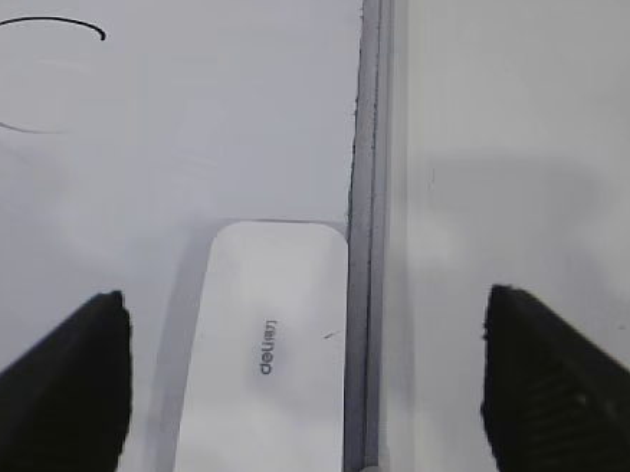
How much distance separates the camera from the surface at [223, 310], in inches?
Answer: 11.6 inches from the camera.
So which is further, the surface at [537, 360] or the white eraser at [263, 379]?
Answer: The white eraser at [263, 379] is farther.
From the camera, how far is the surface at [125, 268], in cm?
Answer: 34.2 centimeters from the camera.
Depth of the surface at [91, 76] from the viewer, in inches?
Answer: Estimated at 16.1 inches.
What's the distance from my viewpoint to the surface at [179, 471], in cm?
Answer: 26.2 centimeters.
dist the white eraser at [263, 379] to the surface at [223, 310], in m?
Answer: Just about 0.035 meters.
